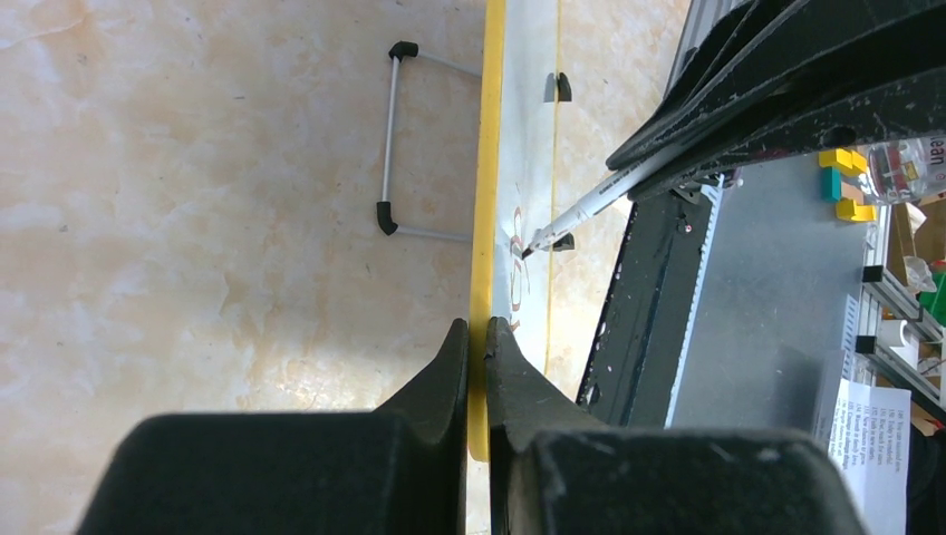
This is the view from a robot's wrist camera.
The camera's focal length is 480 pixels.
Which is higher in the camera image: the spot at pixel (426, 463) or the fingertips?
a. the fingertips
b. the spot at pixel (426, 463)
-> a
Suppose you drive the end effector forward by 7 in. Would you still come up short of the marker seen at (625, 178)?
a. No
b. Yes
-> a
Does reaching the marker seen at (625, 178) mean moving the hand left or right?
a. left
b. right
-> b
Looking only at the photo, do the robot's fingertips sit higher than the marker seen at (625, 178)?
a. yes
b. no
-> b
